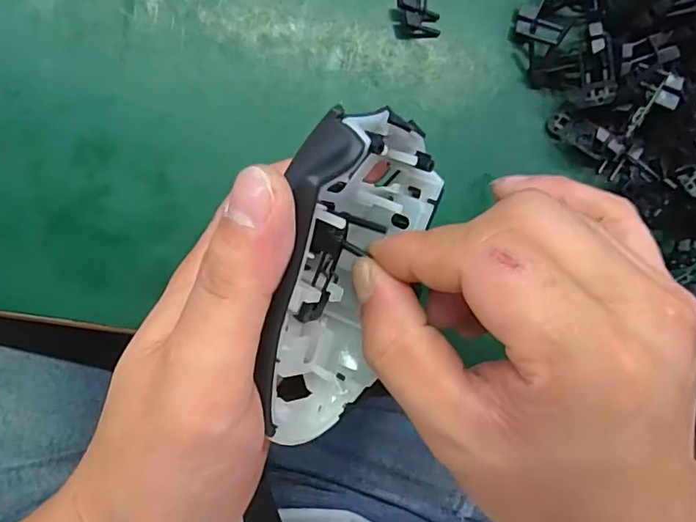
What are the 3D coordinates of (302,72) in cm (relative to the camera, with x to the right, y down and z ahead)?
(-2.5, -10.2, 29.3)

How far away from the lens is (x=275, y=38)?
28.9 centimetres

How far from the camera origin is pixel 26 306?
283 millimetres

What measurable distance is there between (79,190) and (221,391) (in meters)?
0.182

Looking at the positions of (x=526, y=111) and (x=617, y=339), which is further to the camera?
(x=526, y=111)

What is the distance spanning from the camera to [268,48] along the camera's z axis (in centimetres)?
28.9

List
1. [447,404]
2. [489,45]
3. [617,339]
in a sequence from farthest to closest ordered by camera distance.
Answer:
[489,45], [447,404], [617,339]

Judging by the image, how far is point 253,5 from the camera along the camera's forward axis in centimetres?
28.5

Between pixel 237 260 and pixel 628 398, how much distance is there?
0.107 meters

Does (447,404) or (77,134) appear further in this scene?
(77,134)

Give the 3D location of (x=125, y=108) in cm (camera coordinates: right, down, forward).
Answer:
(-11.6, -7.9, 27.9)

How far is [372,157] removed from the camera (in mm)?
194

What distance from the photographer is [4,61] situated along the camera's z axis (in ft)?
0.890

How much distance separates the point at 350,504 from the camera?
0.383 meters

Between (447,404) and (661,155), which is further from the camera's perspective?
(661,155)

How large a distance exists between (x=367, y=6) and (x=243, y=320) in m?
0.217

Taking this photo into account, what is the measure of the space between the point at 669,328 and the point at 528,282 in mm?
41

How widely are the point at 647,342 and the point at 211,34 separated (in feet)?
0.816

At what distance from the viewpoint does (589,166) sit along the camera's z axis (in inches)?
12.43

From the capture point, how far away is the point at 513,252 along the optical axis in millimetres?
149

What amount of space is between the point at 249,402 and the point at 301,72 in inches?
7.75

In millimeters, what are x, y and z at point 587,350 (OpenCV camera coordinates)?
(61, 23, 139)

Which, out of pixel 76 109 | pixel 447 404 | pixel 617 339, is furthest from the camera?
pixel 76 109
